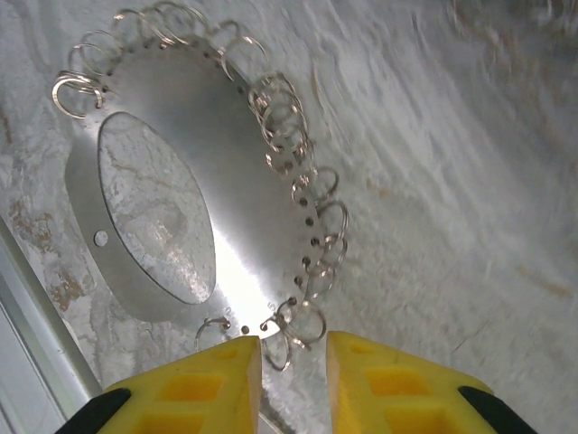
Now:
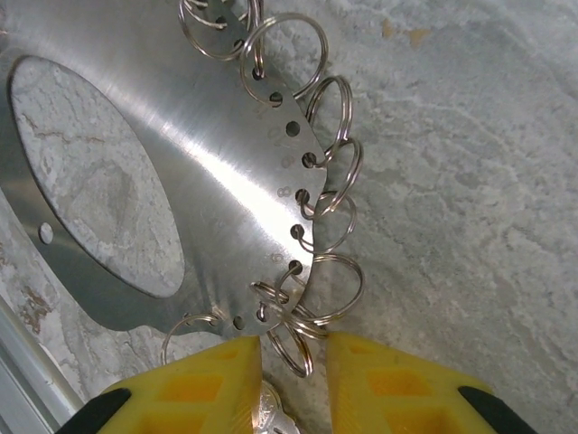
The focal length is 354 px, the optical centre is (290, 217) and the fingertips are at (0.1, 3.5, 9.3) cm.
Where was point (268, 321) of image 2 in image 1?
[267, 331]
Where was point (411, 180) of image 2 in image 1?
[365, 267]
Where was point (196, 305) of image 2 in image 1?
[215, 313]
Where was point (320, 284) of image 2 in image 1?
[304, 314]
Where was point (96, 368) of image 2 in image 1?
[113, 345]
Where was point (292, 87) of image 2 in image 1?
[313, 197]
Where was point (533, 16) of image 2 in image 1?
[436, 204]
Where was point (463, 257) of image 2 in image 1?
[383, 314]
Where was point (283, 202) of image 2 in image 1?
[293, 262]
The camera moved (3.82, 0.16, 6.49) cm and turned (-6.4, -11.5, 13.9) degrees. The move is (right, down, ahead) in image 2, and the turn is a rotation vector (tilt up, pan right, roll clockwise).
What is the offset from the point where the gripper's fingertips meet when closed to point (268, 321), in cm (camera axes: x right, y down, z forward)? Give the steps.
In image 1: (267, 331)
Lens distortion: small
With the camera's turn undone = (267, 331) rotated by (6.4, 11.5, -13.9) degrees = (360, 284)
Shift in x = 360 - 268 = 92 px
Pixels from centre = 360 - 290 = 70 px
Depth = (focal length * move right - pixels from centre * move ahead) / shift = (354 * 3.82 - 70 * 6.49) / 92 = (1352.28 - 454.3) / 92 = 897.98 / 92 = 9.8 cm
Right of the camera = (x - centre x) * depth / focal length = (268 - 290) * 9.8 / 354 = -0.6 cm
Down from the camera = (y - centre y) * depth / focal length = (321 - 217) * 9.8 / 354 = 2.9 cm
From the fingertips = (right, down, depth) - fingertips = (-0.6, 2.9, 9.8) - (0.1, 3.5, 9.3) = (-0.7, -0.6, 0.5) cm
If I closed now, would that point be between the fingertips? maybe
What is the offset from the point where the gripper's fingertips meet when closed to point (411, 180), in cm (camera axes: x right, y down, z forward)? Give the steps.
In image 1: (365, 267)
Lens distortion: small
With the camera's turn undone = (365, 267) rotated by (6.4, 11.5, -13.9) degrees = (448, 200)
Shift in x = 448 - 411 = 37 px
Pixels from centre = 448 - 290 = 158 px
Depth = (focal length * move right - pixels from centre * move ahead) / shift = (354 * 3.82 - 158 * 6.49) / 37 = (1352.28 - 1025.42) / 37 = 326.86 / 37 = 8.8 cm
Right of the camera = (x - centre x) * depth / focal length = (411 - 290) * 8.8 / 354 = 3.0 cm
Down from the camera = (y - centre y) * depth / focal length = (180 - 217) * 8.8 / 354 = -0.9 cm
From the fingertips = (right, down, depth) - fingertips = (3.0, -0.9, 8.8) - (0.1, 3.5, 9.3) = (2.9, -4.4, -0.5) cm
If I closed now, would that point be between the fingertips? no
